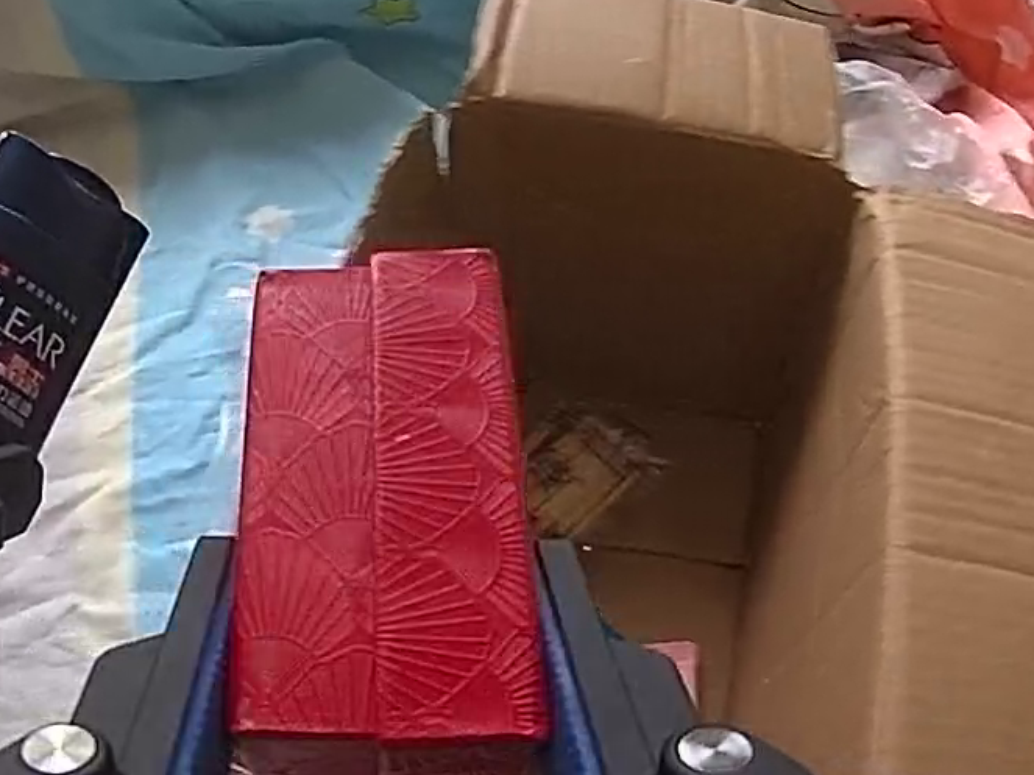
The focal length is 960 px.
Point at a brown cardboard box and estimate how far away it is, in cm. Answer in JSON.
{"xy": [875, 523], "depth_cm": 23.6}
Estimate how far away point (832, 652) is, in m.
0.238
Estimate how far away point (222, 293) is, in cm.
51.0
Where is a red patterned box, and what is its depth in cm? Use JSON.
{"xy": [390, 705], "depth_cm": 9.4}
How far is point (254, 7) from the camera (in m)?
0.586
